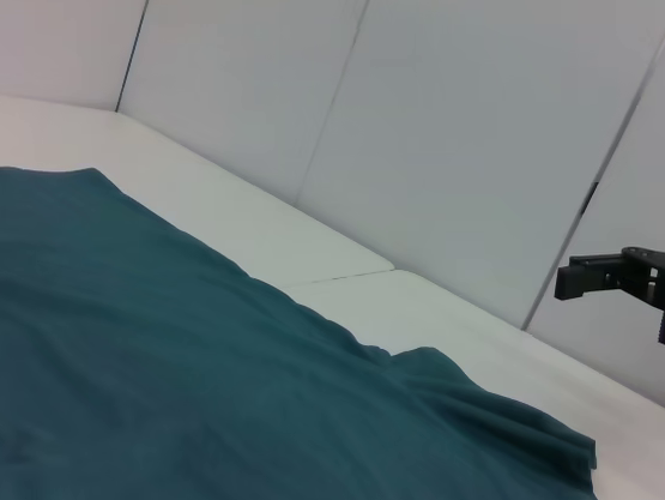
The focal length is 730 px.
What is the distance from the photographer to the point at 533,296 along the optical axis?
0.912 metres

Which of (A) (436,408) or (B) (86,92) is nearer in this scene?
(A) (436,408)

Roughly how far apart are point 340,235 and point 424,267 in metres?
0.128

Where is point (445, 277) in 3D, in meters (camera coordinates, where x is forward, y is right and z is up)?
(0.973, 0.150, -0.037)

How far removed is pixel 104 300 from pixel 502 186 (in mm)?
539

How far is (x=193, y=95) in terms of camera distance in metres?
1.166

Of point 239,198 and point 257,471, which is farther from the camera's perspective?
point 239,198

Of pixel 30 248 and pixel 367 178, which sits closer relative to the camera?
pixel 30 248

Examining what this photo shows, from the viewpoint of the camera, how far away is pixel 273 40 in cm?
107.9

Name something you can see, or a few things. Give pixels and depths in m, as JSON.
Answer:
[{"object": "pale grey panelled wall", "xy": [449, 132], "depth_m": 0.948}]

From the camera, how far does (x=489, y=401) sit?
61.4 cm

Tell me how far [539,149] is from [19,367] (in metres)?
0.655

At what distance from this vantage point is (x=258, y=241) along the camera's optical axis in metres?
0.858

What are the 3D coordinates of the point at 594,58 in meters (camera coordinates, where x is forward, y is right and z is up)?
(0.845, 0.300, 0.220)

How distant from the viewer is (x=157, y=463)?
1.323 ft

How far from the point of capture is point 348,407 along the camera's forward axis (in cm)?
54.8

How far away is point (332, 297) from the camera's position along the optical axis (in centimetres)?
77.0

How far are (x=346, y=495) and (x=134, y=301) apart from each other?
242 millimetres
